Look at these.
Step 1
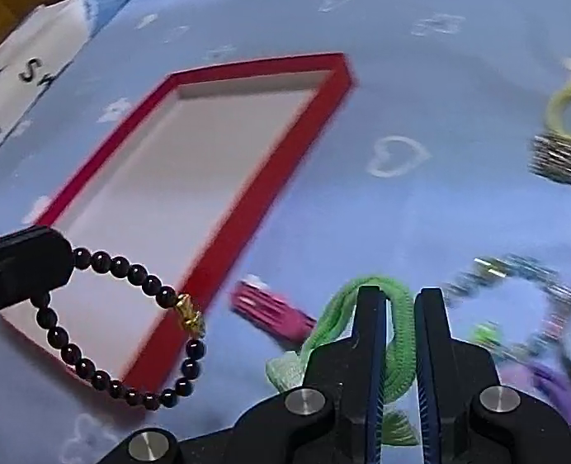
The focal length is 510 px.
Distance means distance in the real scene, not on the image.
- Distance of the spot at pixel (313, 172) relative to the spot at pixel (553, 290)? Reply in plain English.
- Approximately 17.4 cm.
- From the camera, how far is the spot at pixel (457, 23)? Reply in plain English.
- I'd estimate 36.8 cm.
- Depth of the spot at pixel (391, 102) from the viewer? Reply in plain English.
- That's 34.1 cm.
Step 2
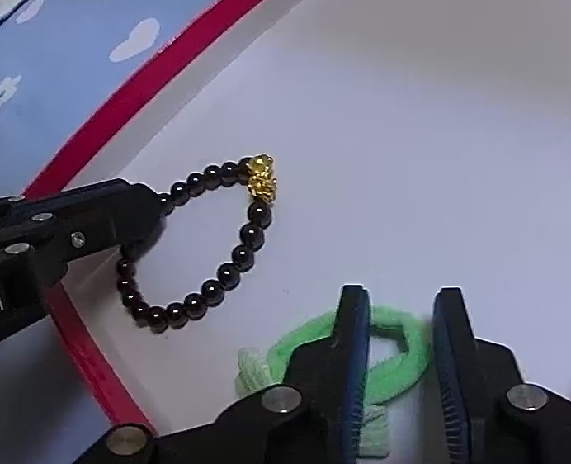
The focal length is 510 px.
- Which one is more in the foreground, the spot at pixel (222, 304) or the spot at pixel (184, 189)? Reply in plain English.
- It's the spot at pixel (222, 304).
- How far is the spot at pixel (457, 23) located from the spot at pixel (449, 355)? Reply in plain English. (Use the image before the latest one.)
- Straight line: 35.2 cm.
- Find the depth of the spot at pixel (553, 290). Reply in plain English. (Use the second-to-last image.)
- The camera is 19.9 cm from the spot at pixel (553, 290).
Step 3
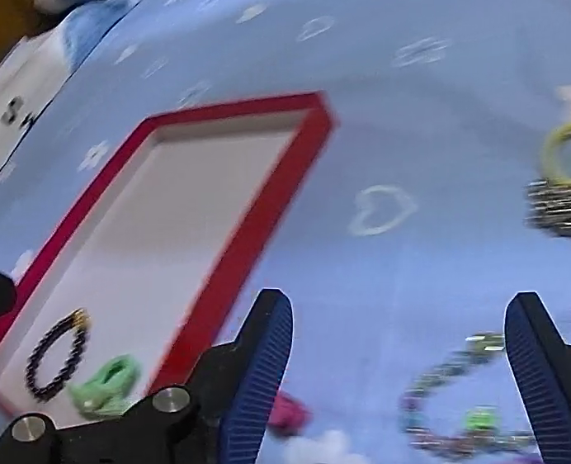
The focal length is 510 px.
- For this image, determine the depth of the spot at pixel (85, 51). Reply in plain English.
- 84.2 cm, roughly.
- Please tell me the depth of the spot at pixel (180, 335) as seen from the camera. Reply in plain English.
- Roughly 25.7 cm from the viewpoint.
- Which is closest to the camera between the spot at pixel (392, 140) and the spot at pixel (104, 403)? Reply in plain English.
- Looks like the spot at pixel (104, 403).
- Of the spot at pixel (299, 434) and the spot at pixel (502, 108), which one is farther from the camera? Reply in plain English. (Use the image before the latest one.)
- The spot at pixel (502, 108) is deeper.
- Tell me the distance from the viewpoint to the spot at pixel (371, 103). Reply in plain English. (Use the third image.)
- Around 35.1 cm.
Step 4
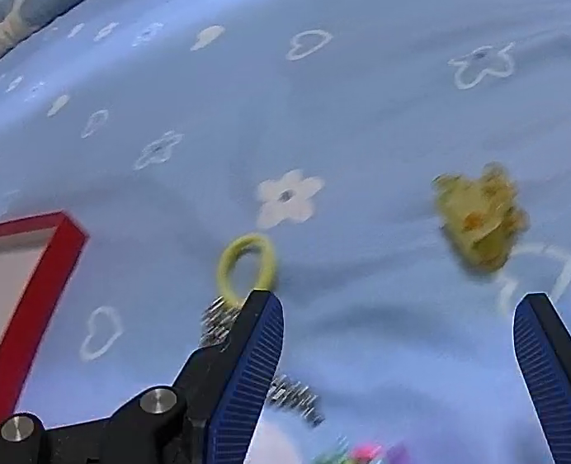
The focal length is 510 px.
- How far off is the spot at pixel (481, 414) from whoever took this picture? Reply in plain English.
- I'd say 16.5 cm.
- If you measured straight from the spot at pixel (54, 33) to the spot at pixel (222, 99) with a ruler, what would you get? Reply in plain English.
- About 66.2 cm, straight-line.
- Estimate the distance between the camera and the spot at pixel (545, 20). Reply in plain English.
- Approximately 26.6 cm.
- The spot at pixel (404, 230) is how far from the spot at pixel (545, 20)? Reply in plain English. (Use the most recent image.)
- About 17.0 cm.
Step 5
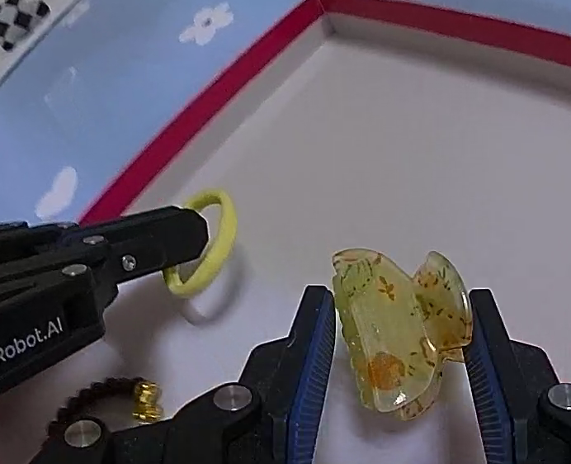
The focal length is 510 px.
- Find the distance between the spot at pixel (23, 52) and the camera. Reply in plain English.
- Depth: 49.5 cm.
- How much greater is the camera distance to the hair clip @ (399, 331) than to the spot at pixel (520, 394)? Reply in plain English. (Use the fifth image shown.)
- That's about 4.7 cm.
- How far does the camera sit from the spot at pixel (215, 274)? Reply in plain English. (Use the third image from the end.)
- Looks like 27.6 cm.
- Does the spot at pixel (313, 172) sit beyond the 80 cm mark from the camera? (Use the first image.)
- No
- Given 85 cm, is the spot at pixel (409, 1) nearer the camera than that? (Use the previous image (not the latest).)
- Yes
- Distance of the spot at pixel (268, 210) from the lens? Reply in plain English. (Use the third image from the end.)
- Roughly 30.9 cm from the viewpoint.
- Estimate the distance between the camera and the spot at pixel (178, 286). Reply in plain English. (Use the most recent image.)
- That's 18.5 cm.
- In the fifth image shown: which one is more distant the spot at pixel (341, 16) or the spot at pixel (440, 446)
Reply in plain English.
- The spot at pixel (341, 16), it's more distant.
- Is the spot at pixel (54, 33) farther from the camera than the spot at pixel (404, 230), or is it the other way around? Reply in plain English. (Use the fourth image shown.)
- It would be the spot at pixel (54, 33).
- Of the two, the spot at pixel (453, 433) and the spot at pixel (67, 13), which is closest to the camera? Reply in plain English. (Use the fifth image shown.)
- The spot at pixel (453, 433) is closest.
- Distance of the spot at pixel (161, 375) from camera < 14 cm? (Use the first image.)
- No
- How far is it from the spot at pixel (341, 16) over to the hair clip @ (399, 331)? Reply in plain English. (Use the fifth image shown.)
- I get 18.5 cm.
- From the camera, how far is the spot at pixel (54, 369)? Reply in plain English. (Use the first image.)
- Somewhere near 30.7 cm.
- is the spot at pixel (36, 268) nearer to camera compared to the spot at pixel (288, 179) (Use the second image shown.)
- Yes
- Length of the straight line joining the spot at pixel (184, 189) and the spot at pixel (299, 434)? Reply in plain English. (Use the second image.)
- I'd say 13.2 cm.
